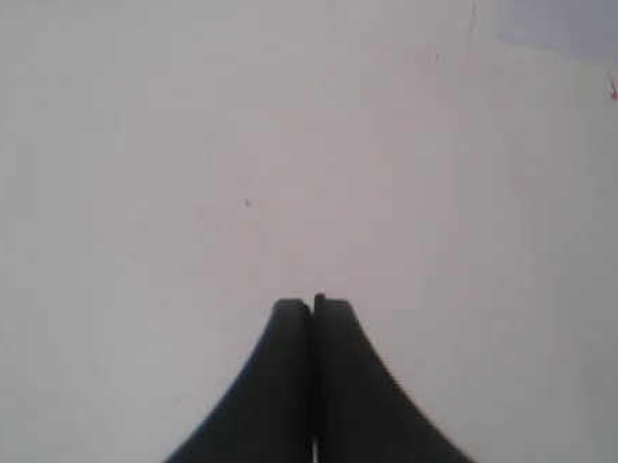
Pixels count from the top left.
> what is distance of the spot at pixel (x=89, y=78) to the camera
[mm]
428 mm
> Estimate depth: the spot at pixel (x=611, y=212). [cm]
35.4 cm
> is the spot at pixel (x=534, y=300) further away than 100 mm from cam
yes
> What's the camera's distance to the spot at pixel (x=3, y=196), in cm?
40.6 cm
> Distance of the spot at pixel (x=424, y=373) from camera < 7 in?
no
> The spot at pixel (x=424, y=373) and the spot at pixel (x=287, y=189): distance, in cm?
12.2 cm
